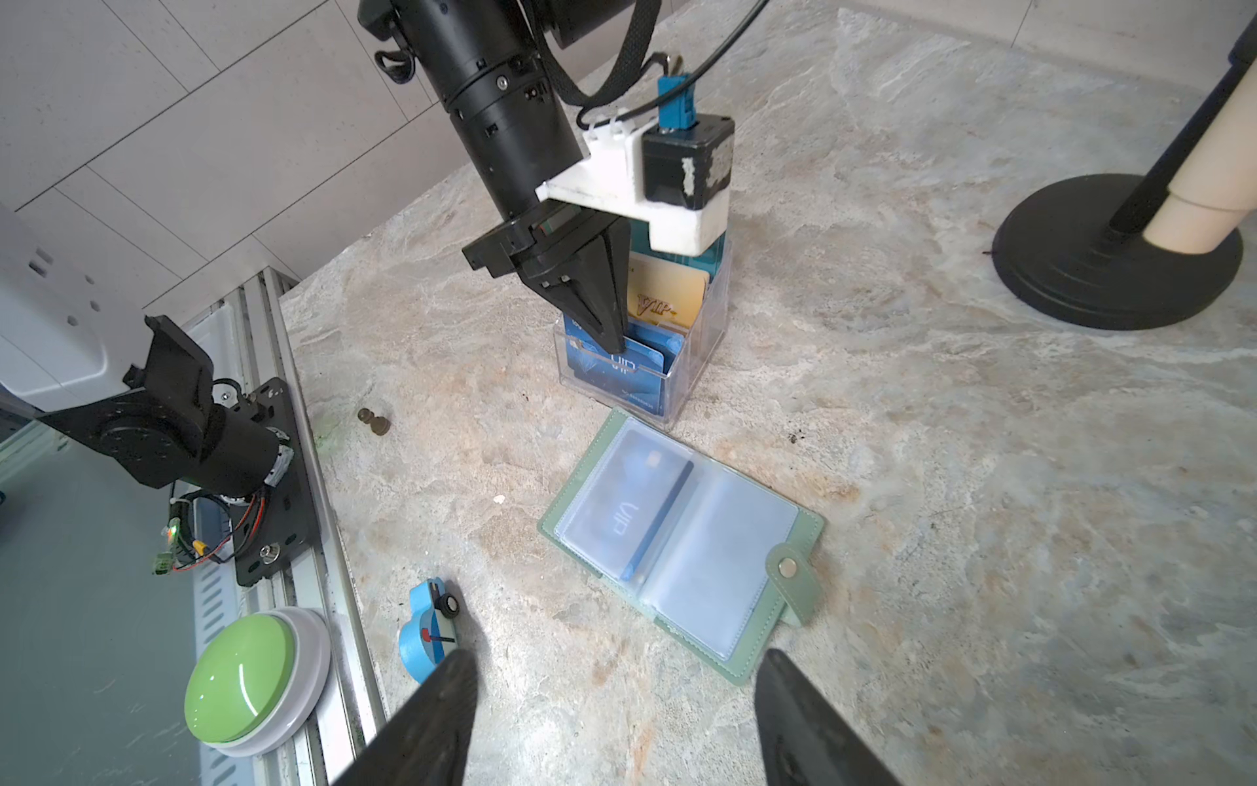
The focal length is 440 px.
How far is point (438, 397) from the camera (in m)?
0.401
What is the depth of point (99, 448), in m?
0.279
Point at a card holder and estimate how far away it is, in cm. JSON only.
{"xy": [660, 519], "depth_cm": 28.6}
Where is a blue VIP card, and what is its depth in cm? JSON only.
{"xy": [604, 369], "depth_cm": 32.7}
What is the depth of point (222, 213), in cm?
52.2
